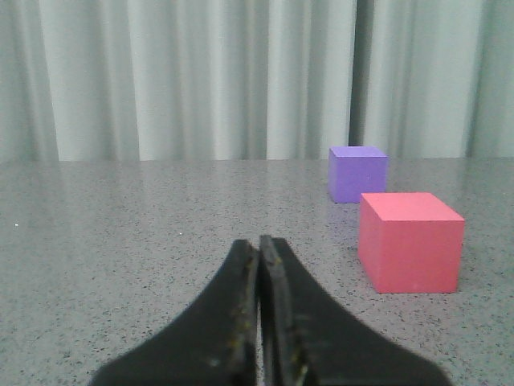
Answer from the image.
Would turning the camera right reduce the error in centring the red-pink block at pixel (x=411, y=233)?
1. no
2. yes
2.
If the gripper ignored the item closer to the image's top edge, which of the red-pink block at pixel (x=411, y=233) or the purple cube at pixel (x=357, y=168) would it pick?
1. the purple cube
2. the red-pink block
2.
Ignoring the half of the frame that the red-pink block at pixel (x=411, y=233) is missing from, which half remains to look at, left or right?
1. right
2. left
1.
